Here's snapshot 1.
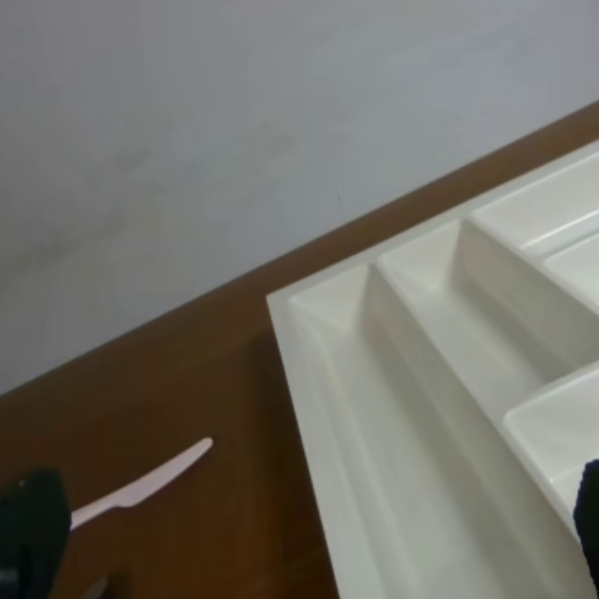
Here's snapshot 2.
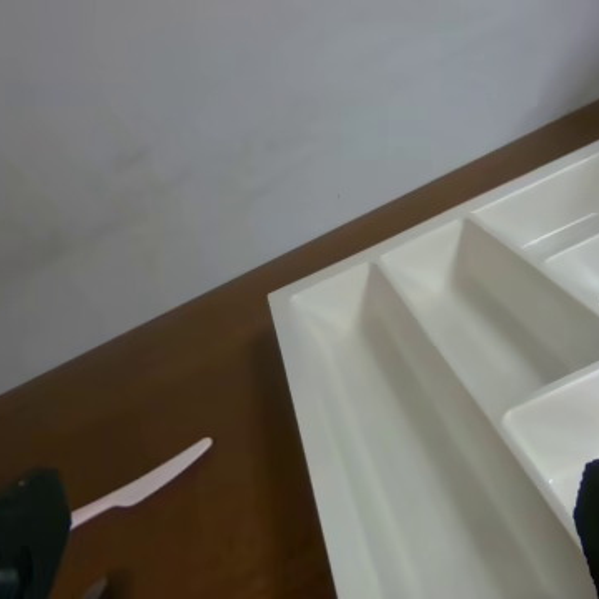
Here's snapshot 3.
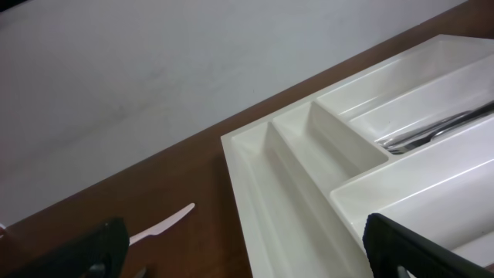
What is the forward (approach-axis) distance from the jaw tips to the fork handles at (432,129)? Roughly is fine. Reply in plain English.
Close to 234 millimetres.
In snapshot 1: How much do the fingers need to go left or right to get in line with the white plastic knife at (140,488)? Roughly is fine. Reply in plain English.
Close to 134 millimetres left.
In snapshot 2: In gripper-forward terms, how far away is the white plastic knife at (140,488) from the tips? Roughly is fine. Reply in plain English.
Looks like 218 millimetres.
